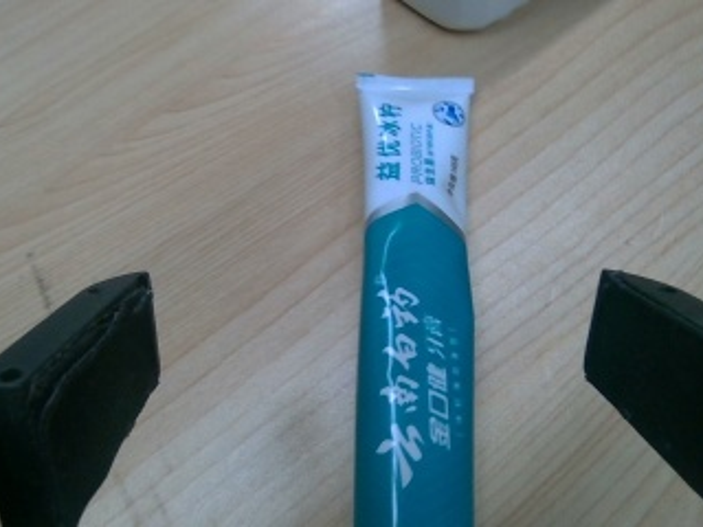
Guess how far the spot at column 671, row 378 is from the lens. A rough figure will do. Tell me briefly. -> Its depth is about 8 cm.
Could you check which is nearer to the camera, the spot at column 181, row 49 or the teal-and-white toothpaste tube @ column 414, row 330? Tell me briefly. -> Going with the teal-and-white toothpaste tube @ column 414, row 330.
Quick one: depth of the spot at column 682, row 102? A rough figure will do. Tell me briefly. -> Estimated at 19 cm.
The spot at column 453, row 225 is how far from the spot at column 682, row 102? A rough figure will do. Tell me briefly. -> I get 11 cm.
What depth would a depth sensor at the camera report for the spot at column 677, row 260? A rough figure will do. Tell me briefly. -> Around 16 cm.
Does the spot at column 530, row 108 appear closer to the camera than the spot at column 110, row 477 in this picture? True or false? -> false
Is the spot at column 453, row 225 less than 10 cm away from where the picture was taken? True or false? -> false
